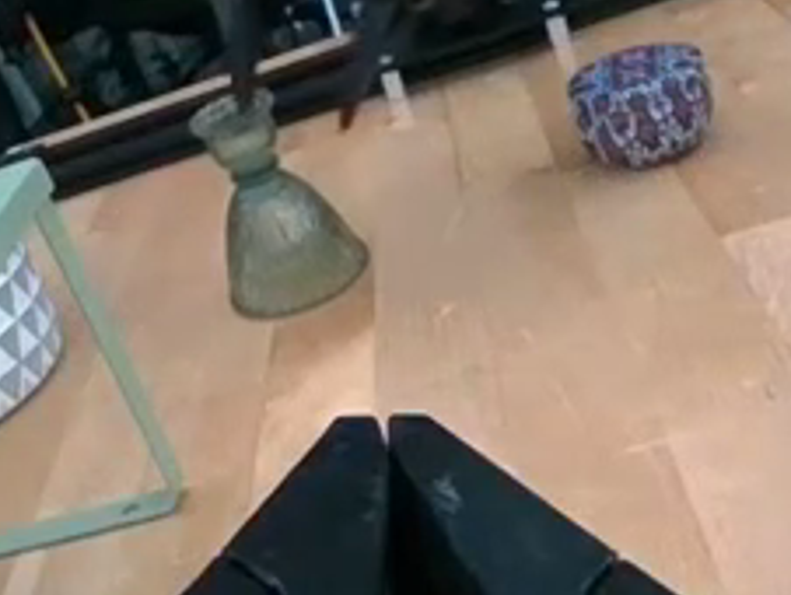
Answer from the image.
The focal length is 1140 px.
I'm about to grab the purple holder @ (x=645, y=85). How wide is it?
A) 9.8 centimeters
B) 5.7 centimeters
B) 5.7 centimeters
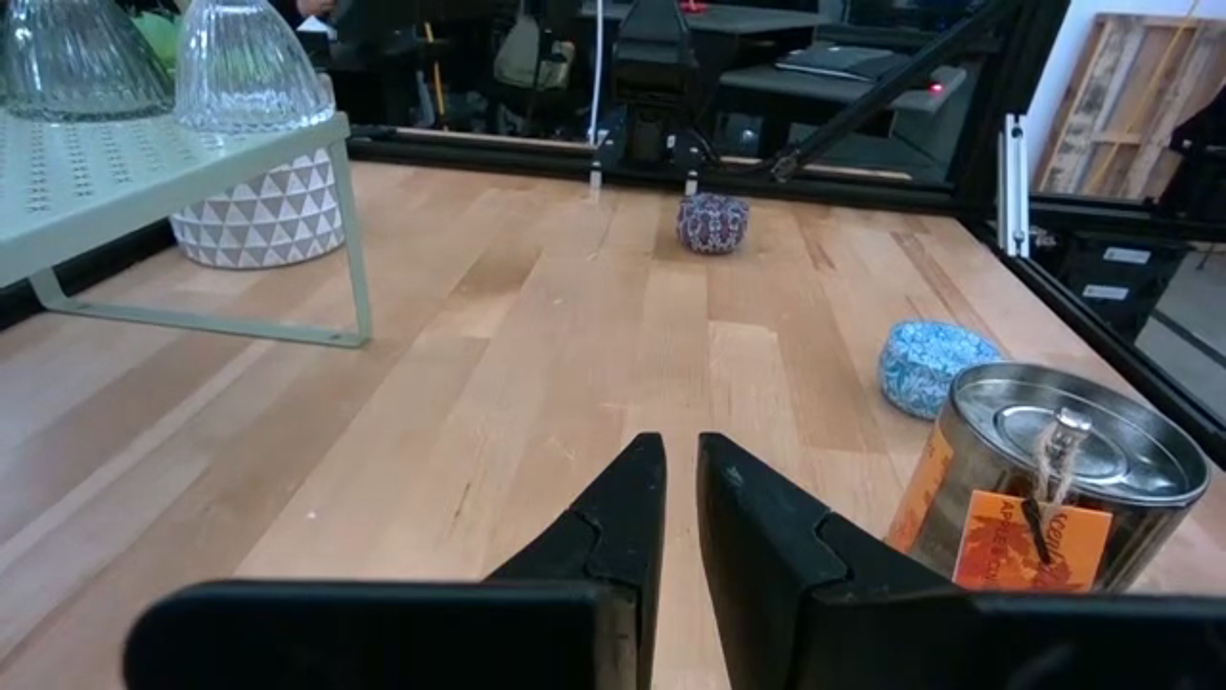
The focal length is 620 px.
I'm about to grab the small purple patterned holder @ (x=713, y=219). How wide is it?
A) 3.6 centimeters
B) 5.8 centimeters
B) 5.8 centimeters
